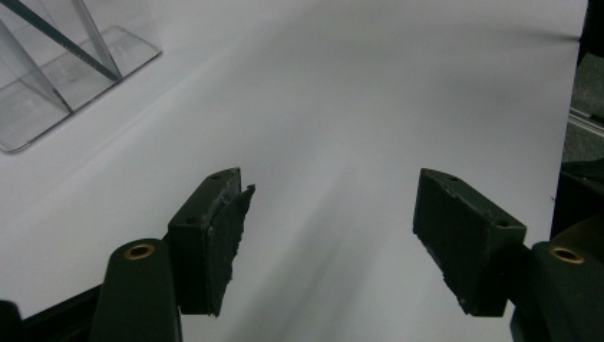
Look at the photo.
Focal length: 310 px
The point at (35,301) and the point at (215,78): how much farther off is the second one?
9.0 cm

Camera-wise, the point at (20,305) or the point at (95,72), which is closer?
the point at (20,305)

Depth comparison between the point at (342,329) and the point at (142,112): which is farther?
the point at (142,112)

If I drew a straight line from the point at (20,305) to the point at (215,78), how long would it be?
18.0 cm

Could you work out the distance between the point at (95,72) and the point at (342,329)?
22.7 cm

